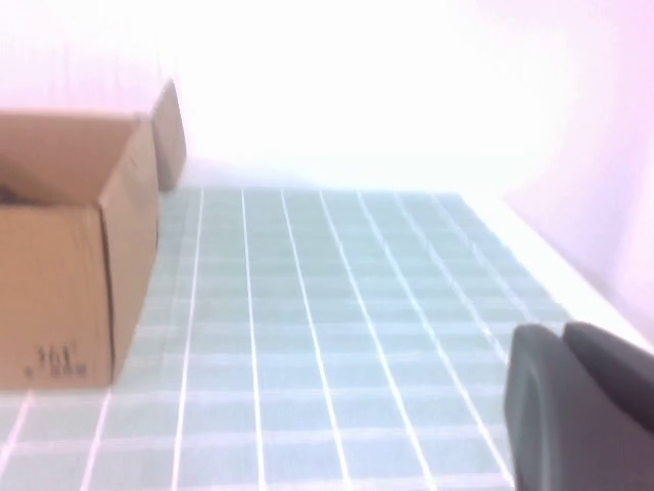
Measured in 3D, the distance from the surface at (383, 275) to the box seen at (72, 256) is 29.0 centimeters.
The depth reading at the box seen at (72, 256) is 35.9 centimeters.
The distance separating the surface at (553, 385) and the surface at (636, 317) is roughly 77.0 centimeters.
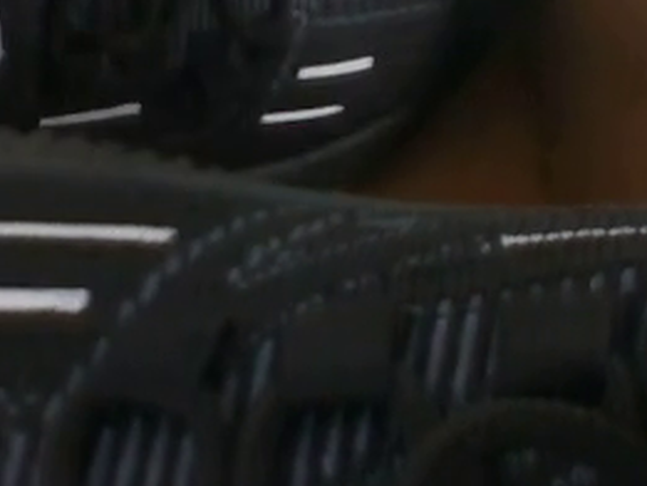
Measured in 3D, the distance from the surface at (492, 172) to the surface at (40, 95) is 14.7 centimeters.
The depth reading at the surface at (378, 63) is 34.2 centimeters.
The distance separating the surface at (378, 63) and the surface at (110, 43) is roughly 7.4 centimeters.
